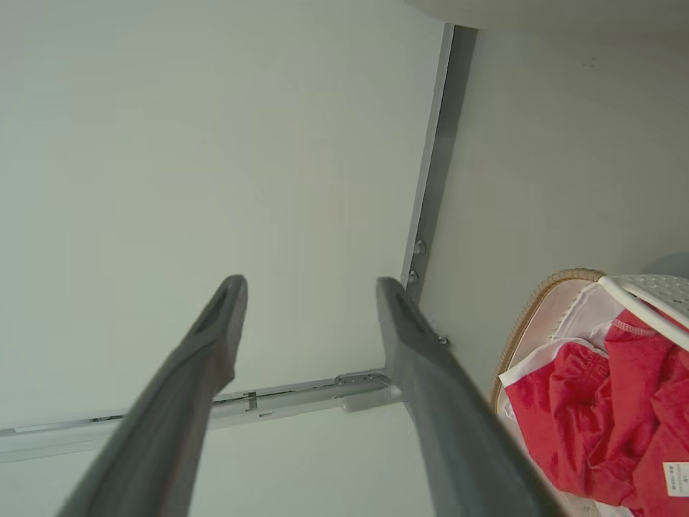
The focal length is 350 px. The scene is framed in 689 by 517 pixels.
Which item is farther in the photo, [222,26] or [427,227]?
[427,227]

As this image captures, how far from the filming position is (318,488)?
0.741 metres

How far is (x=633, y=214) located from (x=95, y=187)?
0.830 meters

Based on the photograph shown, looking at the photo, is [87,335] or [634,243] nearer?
[634,243]

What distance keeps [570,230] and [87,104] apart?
78.8 cm

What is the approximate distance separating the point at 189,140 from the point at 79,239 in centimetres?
30.2

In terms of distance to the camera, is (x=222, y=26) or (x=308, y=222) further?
(x=308, y=222)

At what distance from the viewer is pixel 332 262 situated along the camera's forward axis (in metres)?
0.836

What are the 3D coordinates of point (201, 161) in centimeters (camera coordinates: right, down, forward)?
(-27.1, -18.5, 63.9)

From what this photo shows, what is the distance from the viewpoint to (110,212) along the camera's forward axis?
63.0 centimetres

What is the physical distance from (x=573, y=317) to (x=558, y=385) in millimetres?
87

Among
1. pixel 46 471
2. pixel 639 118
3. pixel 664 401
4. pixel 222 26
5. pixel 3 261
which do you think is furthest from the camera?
pixel 46 471

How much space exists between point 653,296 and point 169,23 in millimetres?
704

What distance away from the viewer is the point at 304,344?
37.22 inches

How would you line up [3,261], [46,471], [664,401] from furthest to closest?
[46,471] > [3,261] > [664,401]

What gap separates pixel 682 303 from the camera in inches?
12.52

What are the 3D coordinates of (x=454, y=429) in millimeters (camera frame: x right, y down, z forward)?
(21, 33, 70)

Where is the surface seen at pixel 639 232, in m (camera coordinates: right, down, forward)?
(0.353, -0.032, 0.461)

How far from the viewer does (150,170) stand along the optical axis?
618 mm

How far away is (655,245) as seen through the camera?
445 millimetres

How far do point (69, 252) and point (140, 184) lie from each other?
209 mm

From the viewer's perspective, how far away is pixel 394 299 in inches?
3.96

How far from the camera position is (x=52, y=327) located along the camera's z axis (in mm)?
703
